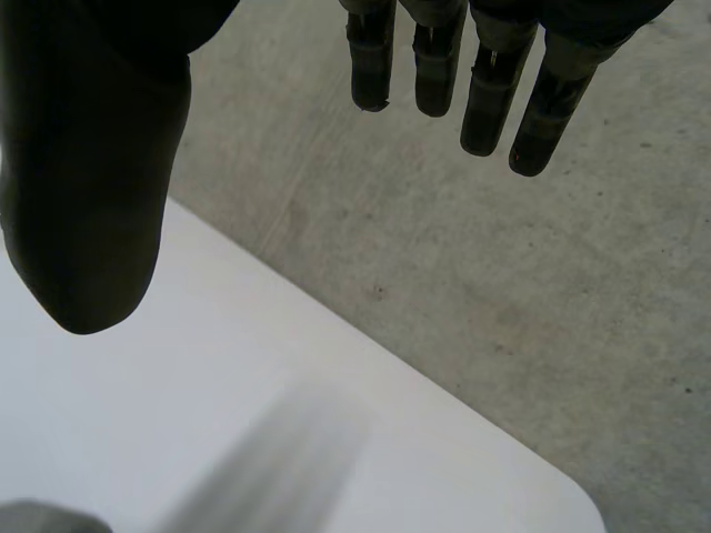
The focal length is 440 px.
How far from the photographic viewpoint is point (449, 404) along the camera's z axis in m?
0.67

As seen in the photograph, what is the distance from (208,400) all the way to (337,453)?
141mm

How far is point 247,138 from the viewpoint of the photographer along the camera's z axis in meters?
0.72

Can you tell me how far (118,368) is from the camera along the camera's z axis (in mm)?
398

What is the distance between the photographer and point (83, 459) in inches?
12.24

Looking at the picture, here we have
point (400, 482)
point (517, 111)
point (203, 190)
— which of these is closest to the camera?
point (400, 482)

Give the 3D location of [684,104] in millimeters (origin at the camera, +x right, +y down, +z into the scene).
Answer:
(414, -196, 538)

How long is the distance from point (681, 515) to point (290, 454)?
0.61 m

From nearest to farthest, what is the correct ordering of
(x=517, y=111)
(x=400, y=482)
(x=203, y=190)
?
(x=400, y=482), (x=517, y=111), (x=203, y=190)

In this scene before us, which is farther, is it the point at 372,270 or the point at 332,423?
the point at 372,270

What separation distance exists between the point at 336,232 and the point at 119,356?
38.3 centimetres

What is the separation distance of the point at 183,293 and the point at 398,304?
324 mm

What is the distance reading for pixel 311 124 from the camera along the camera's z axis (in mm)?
688

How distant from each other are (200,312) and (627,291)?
0.57 metres

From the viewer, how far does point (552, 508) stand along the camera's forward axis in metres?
0.57

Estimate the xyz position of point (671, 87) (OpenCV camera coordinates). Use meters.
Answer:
(0.398, -0.219, 0.539)

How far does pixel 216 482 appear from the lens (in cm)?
34.8

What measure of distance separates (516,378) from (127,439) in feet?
1.77

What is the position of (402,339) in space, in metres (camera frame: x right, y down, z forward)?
(0.083, 0.124, 0.709)

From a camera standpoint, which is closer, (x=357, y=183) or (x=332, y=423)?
(x=332, y=423)

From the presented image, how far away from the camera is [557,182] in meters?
0.60

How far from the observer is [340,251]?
71.4cm
